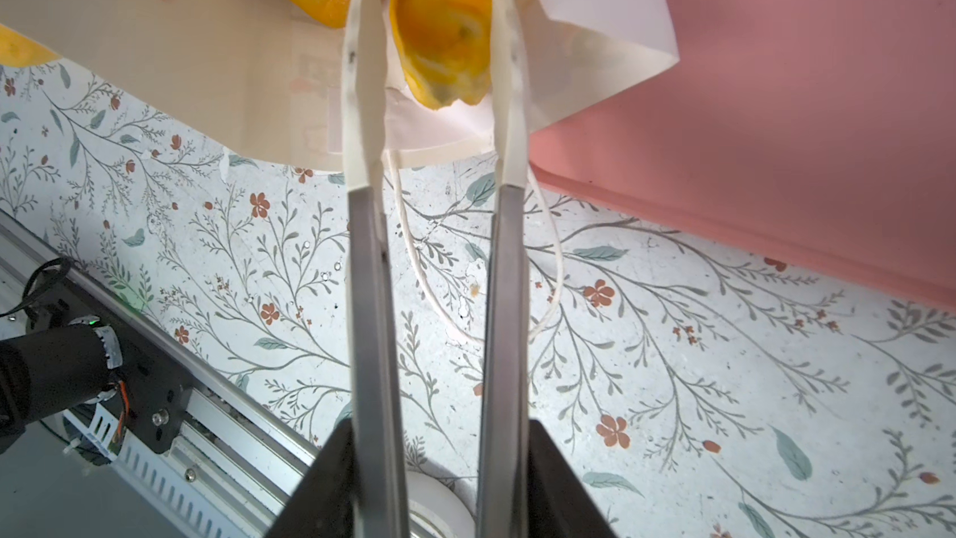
Is the pink tray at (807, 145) found on the right side of the jaws from the camera's view? Answer: yep
What distance is the pink tray from the camera at, in meters? Answer: 0.186
